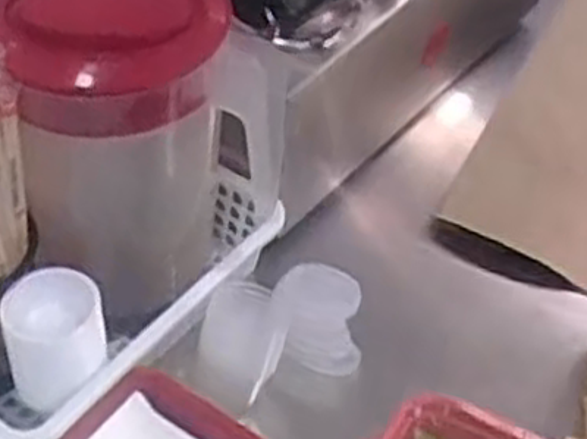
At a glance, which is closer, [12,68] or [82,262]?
[12,68]

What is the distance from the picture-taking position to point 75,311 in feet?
2.007

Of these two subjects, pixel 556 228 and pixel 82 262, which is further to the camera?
pixel 556 228

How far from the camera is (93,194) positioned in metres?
0.639

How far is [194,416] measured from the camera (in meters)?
0.627

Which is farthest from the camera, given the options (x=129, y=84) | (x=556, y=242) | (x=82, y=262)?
(x=556, y=242)

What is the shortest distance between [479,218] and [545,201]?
0.048 meters

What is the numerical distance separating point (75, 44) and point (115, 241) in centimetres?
15.5

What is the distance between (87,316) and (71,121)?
126 millimetres

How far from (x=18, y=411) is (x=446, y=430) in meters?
0.261

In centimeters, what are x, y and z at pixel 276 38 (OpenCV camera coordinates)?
(-1.1, -11.4, 67.1)

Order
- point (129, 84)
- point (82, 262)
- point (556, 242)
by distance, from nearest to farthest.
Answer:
point (129, 84) → point (82, 262) → point (556, 242)

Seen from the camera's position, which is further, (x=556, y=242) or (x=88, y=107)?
(x=556, y=242)

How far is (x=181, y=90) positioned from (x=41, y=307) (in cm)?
15.7

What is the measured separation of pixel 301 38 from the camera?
0.702 meters

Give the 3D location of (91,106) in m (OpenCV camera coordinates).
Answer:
(-0.103, -0.058, 0.535)

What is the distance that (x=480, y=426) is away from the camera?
54.5 centimetres

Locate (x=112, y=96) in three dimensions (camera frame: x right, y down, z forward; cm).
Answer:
(-9.2, -6.2, 53.1)

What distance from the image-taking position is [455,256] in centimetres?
75.8

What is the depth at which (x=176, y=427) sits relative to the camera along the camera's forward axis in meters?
0.629

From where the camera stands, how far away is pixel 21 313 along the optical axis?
1.997ft

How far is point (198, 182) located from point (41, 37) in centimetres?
18.7

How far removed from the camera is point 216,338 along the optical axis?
0.655m
